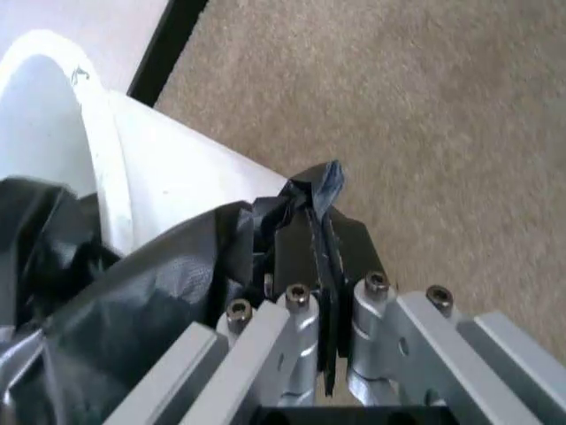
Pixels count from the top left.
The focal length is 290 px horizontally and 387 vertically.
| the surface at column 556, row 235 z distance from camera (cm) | 24 |
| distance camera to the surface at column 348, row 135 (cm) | 34 |
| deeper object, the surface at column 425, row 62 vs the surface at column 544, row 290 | surface at column 425, row 62 |
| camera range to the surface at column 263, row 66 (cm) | 41 |
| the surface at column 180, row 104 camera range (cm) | 50 |
